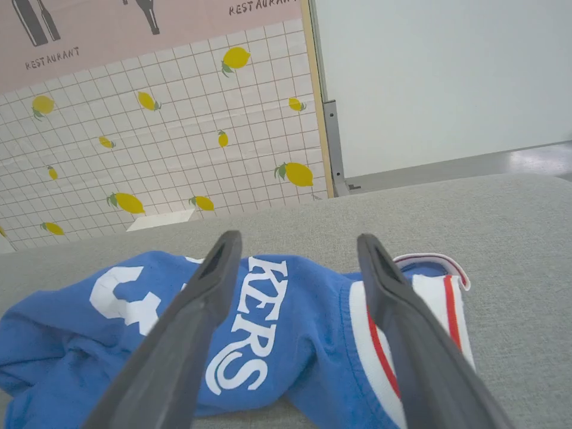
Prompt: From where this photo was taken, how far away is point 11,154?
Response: 92.3 centimetres from the camera.

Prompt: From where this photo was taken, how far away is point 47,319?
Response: 21.5 centimetres from the camera.

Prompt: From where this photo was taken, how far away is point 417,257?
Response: 25.0 centimetres from the camera.

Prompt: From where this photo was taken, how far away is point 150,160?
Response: 92.5 centimetres from the camera.

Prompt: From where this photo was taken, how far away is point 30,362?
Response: 21.1 centimetres from the camera.

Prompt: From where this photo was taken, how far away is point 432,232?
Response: 31.5 centimetres from the camera.

